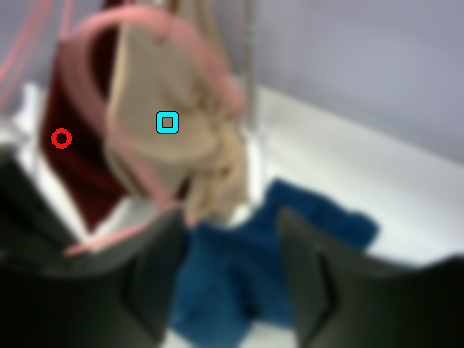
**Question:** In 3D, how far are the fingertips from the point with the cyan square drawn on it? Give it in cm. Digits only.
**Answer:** 41.6

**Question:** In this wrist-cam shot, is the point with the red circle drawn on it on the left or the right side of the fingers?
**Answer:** left

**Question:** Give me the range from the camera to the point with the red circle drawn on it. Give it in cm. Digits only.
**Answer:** 36.5

